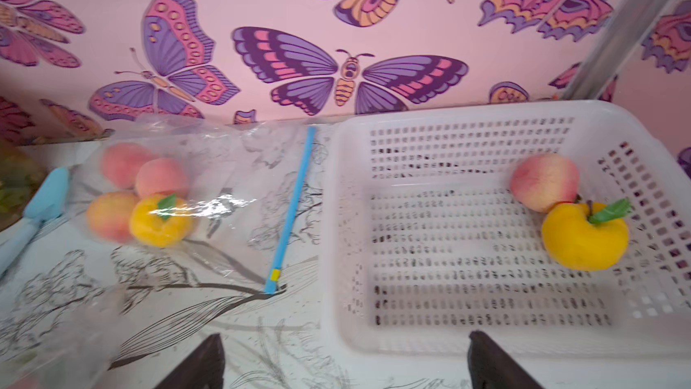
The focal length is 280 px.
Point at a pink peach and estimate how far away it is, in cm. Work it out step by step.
Position in the image: (123, 158)
Edges: (107, 148), (138, 172)
Size in pixels = sqrt((138 - 107)^2 + (172 - 148)^2) = 39 px
Physical size ≈ 5.8 cm
Depth = focal length * physical size / size in pixels = 280 * 5.8 / 39 = 41.6 cm
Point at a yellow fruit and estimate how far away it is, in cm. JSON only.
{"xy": [585, 245], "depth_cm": 28.3}
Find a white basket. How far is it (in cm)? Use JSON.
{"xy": [438, 266], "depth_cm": 34.9}
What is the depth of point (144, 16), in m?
0.401
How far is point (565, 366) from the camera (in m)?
0.203
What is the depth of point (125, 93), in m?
0.503
